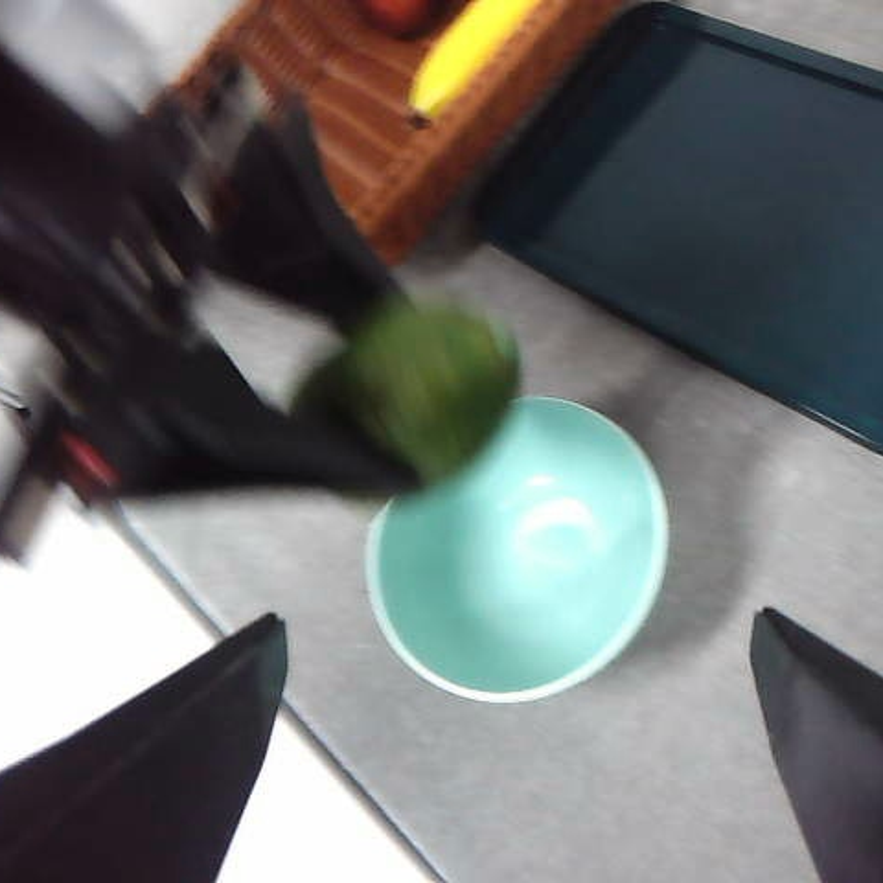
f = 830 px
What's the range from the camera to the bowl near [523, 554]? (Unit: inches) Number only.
14.7
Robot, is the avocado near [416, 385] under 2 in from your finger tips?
No.
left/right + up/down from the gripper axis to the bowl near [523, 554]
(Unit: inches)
0.1 to the right, 4.4 down
